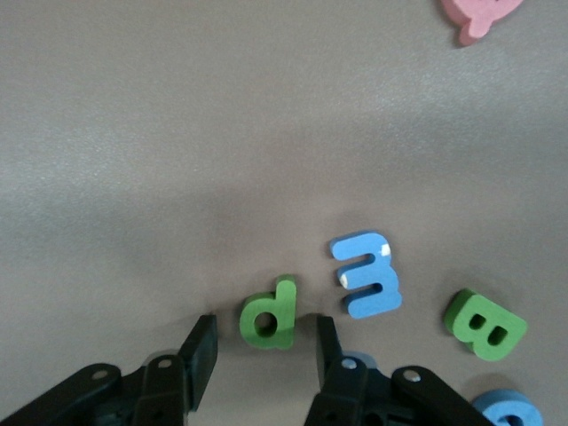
Relative to the camera, the surface at (54,128) sits at a depth of 141 mm.
The surface at (315,93) sits deeper in the scene than the surface at (343,372), by 29 mm.
Between the surface at (128,351) and the surface at (143,66), the lens is nearest to the surface at (143,66).
The z-distance from the camera to the surface at (194,22) is 135 mm.
Along the camera's viewing axis, the surface at (209,185) is 146 mm out.
